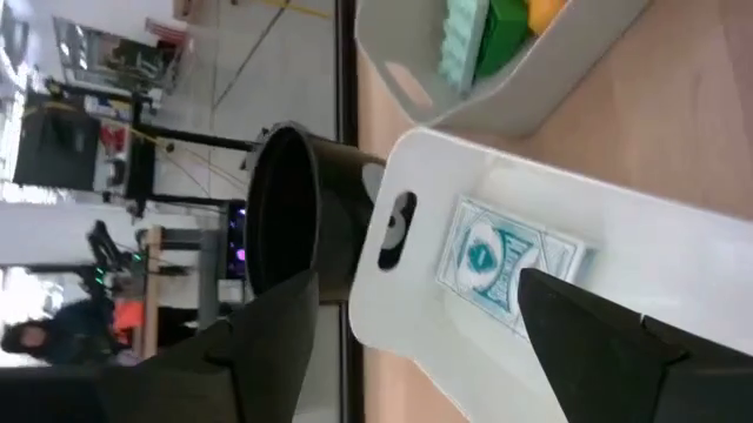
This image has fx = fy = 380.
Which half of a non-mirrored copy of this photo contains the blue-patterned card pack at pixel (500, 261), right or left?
right
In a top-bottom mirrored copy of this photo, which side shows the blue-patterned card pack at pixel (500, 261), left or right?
right
